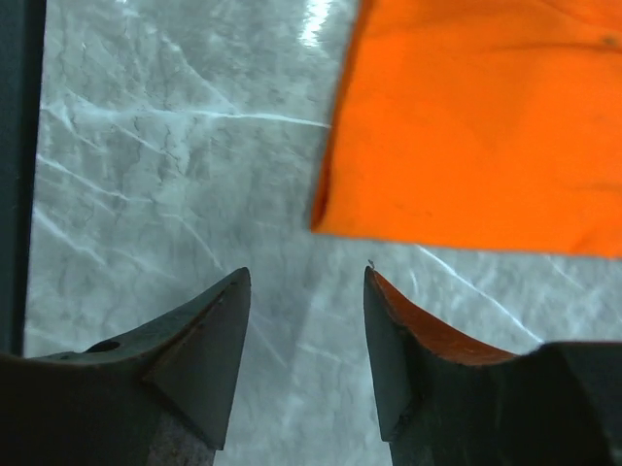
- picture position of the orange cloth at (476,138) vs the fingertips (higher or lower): higher
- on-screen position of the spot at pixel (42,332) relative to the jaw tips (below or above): below
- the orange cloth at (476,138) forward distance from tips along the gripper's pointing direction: 6.6 centimetres
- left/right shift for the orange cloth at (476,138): 7.8 centimetres right
